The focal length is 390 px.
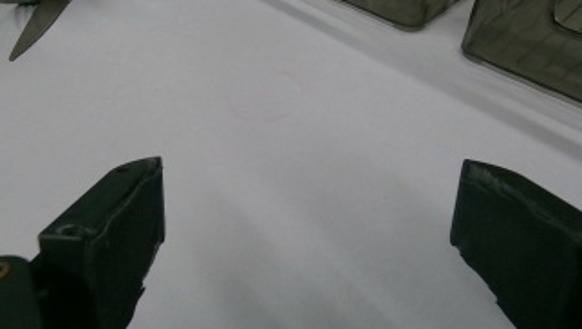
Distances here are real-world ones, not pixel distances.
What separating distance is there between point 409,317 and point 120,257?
0.309 feet

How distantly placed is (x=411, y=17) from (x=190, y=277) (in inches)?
7.07

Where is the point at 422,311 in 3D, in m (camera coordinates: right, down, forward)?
(0.041, 0.047, 0.128)

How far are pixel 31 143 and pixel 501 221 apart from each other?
0.667ft

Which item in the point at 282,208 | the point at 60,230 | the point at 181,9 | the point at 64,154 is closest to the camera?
the point at 60,230

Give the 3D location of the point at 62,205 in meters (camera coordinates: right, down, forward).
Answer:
(-0.098, 0.017, 0.163)

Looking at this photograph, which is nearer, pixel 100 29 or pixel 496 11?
pixel 496 11

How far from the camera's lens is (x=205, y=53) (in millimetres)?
227

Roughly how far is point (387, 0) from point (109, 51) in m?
0.170

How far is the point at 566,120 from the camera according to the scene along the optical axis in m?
0.176

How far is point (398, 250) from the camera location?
0.466ft

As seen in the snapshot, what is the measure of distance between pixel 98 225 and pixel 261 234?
0.292ft

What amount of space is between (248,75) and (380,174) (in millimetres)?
93

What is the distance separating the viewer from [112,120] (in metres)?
0.195

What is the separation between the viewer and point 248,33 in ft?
0.776

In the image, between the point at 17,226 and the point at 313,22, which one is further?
the point at 313,22

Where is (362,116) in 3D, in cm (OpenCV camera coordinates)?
(3.3, -2.3, 18.6)

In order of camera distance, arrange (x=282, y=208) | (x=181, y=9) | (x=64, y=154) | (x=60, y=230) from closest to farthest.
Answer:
(x=60, y=230) < (x=282, y=208) < (x=64, y=154) < (x=181, y=9)

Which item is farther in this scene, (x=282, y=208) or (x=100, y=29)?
(x=100, y=29)

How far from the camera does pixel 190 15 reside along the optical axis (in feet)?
0.840

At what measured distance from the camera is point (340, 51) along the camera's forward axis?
0.219 meters

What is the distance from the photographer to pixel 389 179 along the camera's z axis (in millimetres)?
162

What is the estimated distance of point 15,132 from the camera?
19.4cm
